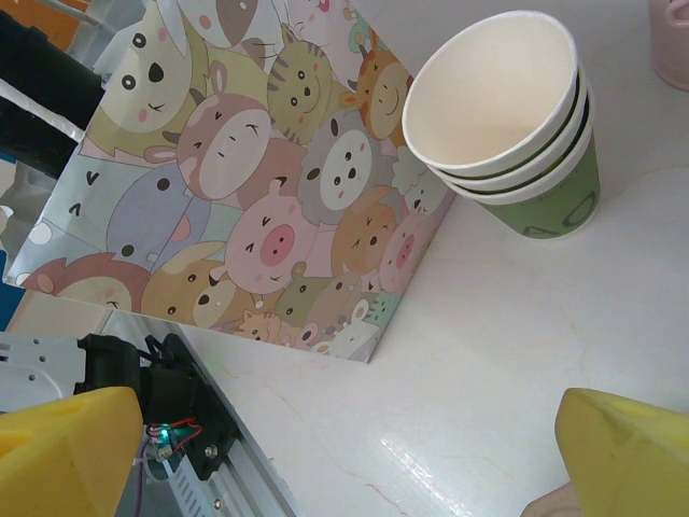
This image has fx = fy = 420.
Depth to the spot at pixel 123,243, please. (in centimetres) 19.4
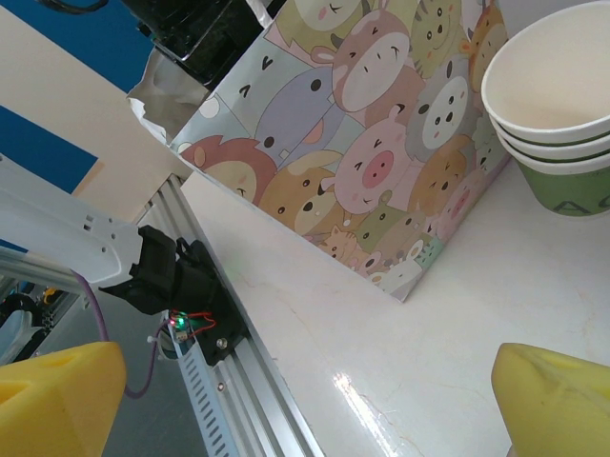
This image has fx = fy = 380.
Depth to the spot at pixel 233,294, please. (in centimetres) 50.3
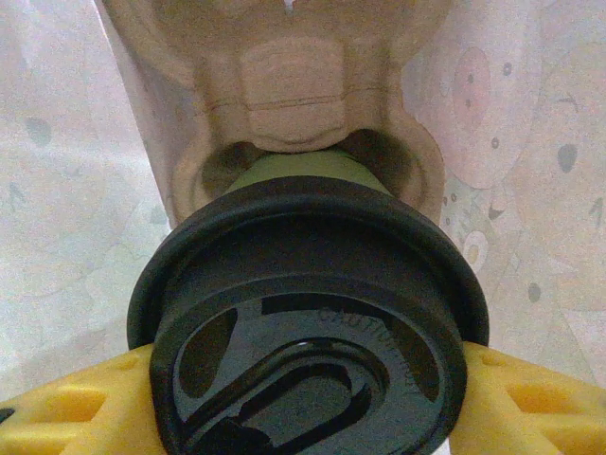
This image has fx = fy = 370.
Depth to the spot at pixel 454,109, please. (in centimetres) 14.2
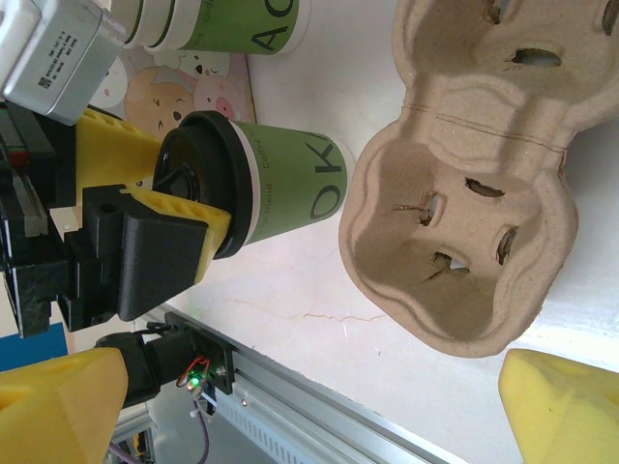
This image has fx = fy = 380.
Depth to the spot at pixel 66,347, please. (in centimetres) 71.5
